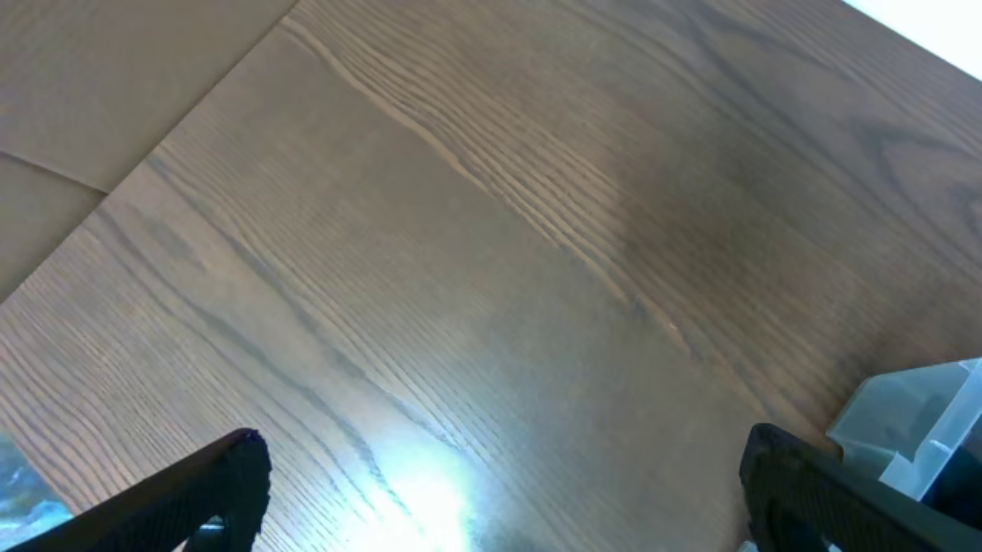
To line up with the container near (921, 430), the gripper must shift right.
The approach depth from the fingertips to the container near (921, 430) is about 142 mm.
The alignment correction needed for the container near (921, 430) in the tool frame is 241 mm to the right and 128 mm down.
